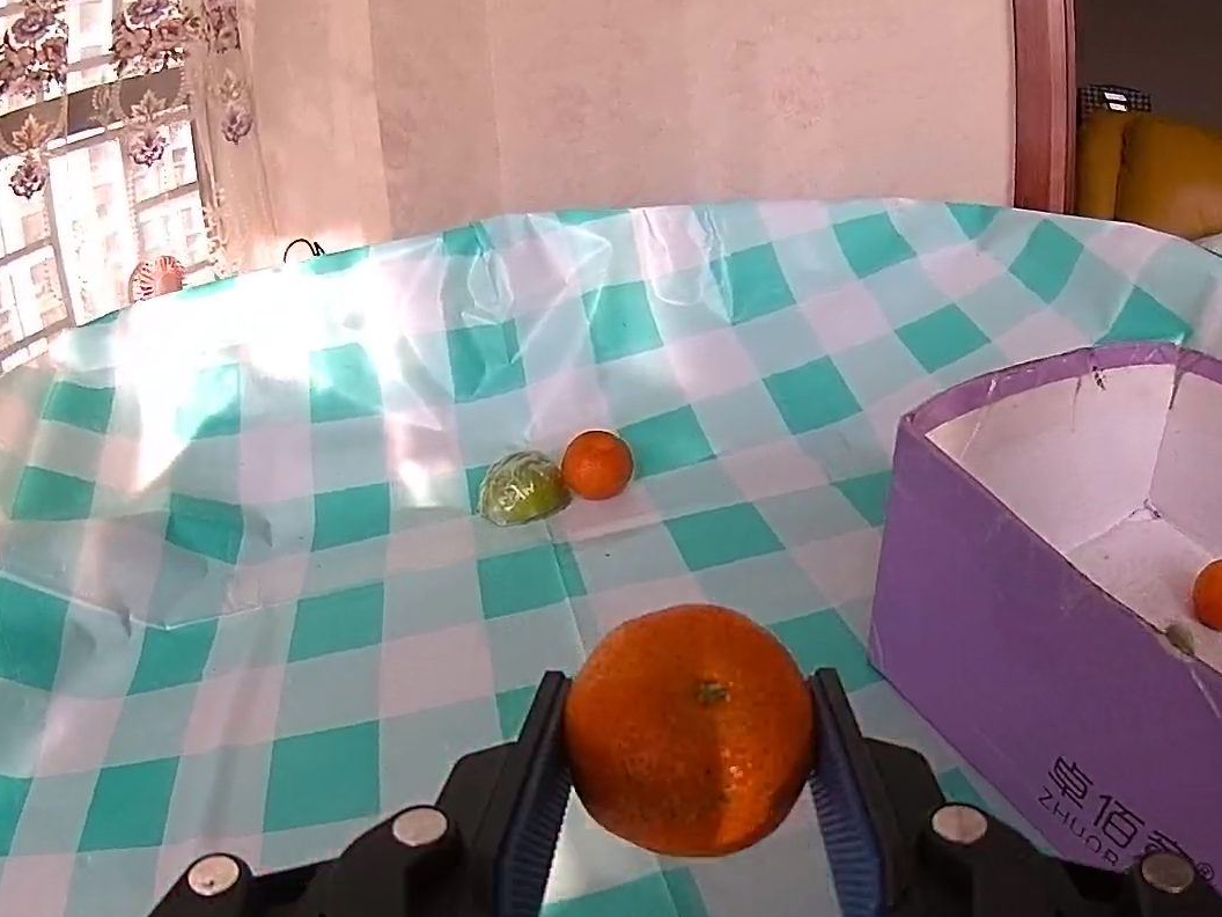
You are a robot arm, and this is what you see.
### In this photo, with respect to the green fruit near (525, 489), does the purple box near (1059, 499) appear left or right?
right

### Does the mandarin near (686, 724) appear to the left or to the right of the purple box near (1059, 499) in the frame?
left

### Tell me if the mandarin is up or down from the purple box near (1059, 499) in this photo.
down

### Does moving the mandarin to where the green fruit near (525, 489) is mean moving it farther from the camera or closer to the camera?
farther

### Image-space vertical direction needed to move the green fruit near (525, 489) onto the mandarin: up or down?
down

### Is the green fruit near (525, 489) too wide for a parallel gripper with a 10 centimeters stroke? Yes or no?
no

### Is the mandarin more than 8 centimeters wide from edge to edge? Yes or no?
no

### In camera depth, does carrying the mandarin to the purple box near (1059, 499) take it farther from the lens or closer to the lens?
farther

